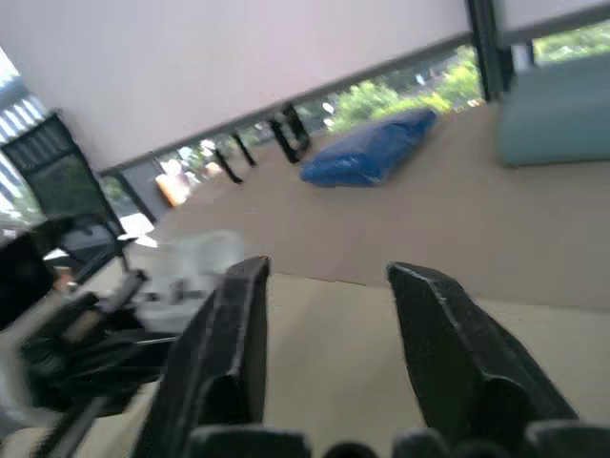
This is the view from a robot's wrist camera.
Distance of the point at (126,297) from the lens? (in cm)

Approximately 20 cm.

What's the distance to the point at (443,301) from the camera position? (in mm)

About 73 mm from the camera.

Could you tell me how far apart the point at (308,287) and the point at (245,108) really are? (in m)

Somewhere around 0.80 m.

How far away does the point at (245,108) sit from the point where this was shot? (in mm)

The camera is 1046 mm from the point at (245,108).

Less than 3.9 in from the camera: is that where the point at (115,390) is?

no

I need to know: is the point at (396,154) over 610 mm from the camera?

no

